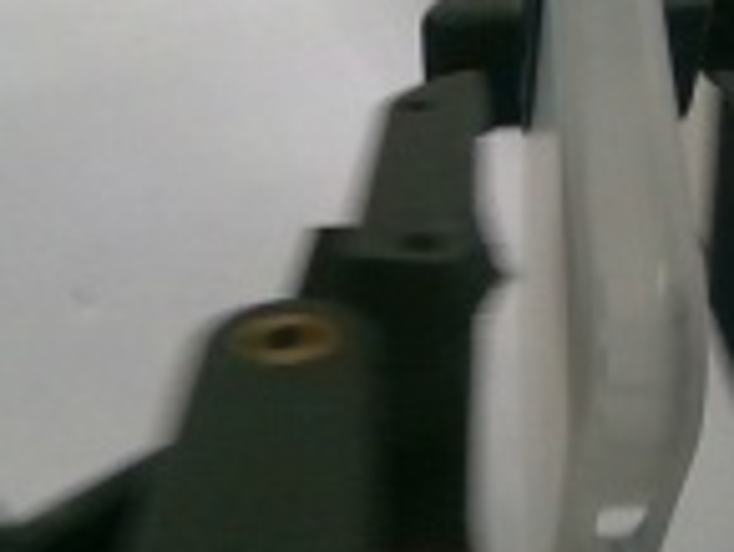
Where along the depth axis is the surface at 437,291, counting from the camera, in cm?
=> 8 centimetres.
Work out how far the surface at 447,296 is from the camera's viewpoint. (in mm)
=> 84 millimetres.
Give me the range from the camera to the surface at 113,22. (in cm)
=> 28 centimetres.
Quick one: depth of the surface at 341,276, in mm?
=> 85 millimetres.
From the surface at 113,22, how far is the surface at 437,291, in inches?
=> 9 inches.
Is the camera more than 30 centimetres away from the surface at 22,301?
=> No.
